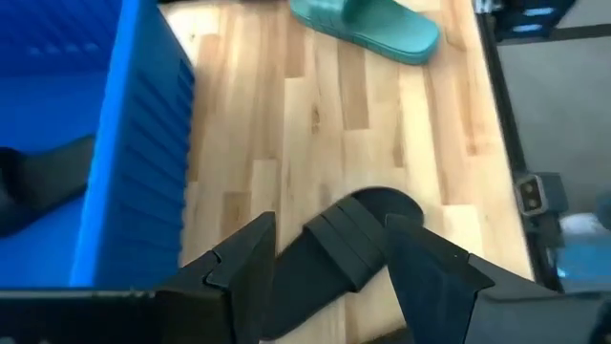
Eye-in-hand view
Prompt: How far is the black slide located at column 348, row 243 from the end effector fingertips? Give it in cm. Reply in plain English.
Response: Something like 25.8cm.

